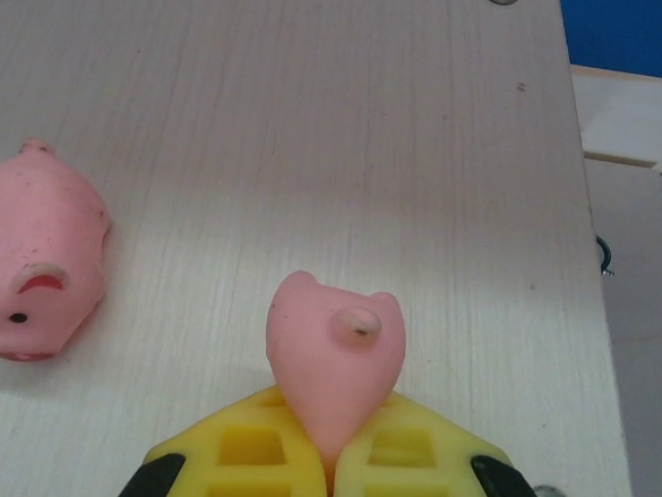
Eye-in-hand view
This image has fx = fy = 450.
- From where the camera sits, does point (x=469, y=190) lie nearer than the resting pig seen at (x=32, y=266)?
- no
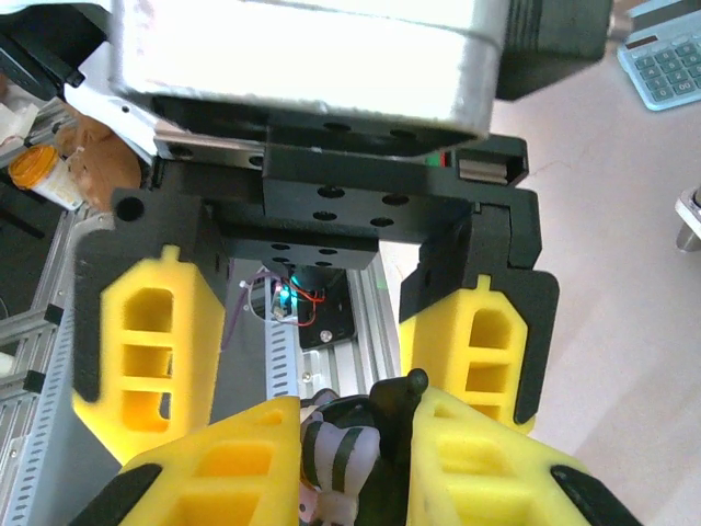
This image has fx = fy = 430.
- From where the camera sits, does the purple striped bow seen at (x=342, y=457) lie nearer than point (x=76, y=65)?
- yes
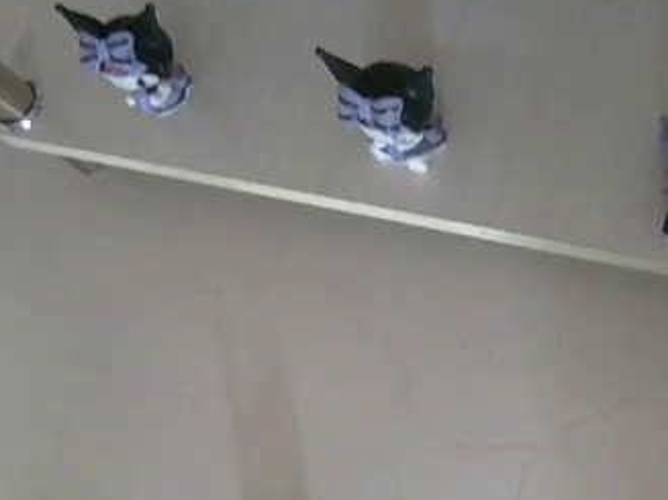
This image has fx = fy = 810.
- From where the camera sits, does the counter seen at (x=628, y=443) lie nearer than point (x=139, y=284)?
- yes
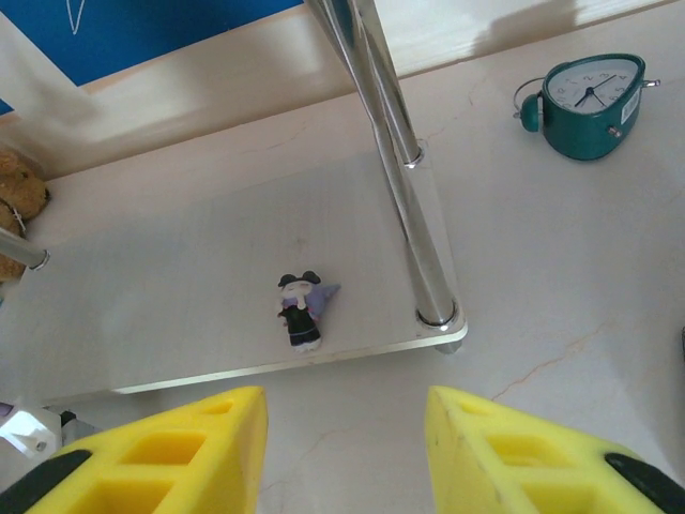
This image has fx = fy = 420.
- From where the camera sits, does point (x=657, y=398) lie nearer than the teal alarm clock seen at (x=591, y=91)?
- yes
